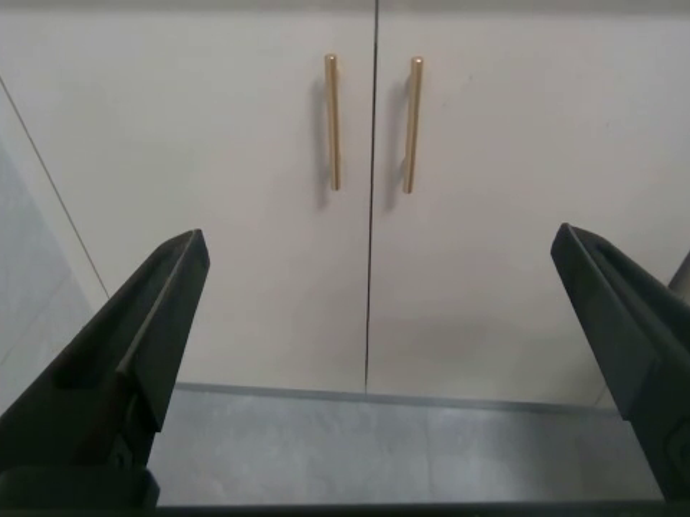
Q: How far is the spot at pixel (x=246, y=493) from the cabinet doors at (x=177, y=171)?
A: 568 mm
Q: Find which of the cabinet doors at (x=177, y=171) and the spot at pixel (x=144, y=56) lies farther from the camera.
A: The cabinet doors at (x=177, y=171)
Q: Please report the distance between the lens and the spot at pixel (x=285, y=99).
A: 467 mm
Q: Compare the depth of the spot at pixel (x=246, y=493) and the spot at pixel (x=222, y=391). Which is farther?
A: The spot at pixel (x=222, y=391)
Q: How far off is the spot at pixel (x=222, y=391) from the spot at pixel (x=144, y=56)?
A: 669 mm
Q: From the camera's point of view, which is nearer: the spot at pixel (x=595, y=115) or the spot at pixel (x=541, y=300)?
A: The spot at pixel (x=595, y=115)
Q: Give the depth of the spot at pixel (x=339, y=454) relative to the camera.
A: 836 mm
